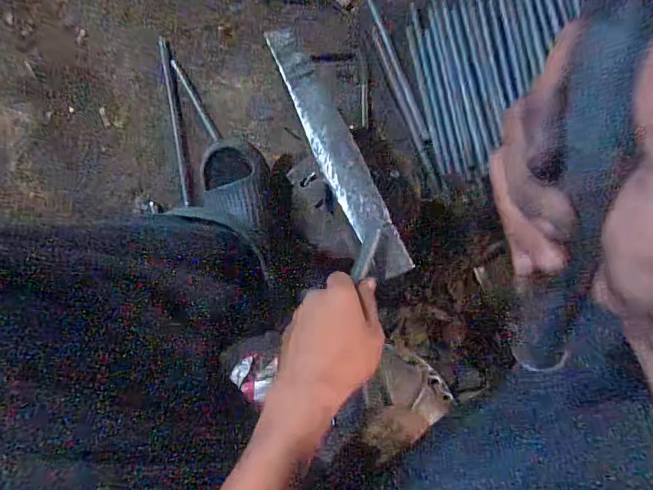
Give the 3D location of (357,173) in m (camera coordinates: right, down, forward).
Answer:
(0.033, -0.076, 0.448)

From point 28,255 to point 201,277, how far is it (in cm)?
16.7

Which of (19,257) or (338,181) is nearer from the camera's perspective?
(19,257)

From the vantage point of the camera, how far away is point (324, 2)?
45.1cm

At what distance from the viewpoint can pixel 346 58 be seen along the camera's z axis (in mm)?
458

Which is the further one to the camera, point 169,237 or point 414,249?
point 169,237

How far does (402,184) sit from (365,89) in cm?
11.1

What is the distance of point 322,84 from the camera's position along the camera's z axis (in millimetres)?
462

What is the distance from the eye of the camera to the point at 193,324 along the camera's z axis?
17.75 inches

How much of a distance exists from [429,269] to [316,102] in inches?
8.58

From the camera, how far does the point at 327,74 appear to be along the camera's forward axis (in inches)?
18.17

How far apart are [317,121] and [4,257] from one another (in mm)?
313

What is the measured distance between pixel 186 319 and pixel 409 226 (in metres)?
0.26

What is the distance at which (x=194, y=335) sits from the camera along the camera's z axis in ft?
1.47

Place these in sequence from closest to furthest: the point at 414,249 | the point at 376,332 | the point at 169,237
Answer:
the point at 376,332, the point at 414,249, the point at 169,237

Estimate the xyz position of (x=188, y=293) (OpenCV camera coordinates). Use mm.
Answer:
(-152, 54, 465)

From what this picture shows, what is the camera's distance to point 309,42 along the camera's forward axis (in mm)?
461

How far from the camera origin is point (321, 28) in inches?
18.02

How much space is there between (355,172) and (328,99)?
0.286 feet

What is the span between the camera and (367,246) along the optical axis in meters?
0.42

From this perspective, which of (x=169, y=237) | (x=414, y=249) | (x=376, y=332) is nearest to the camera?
(x=376, y=332)

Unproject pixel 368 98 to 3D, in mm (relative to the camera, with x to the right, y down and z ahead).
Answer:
(46, -158, 453)
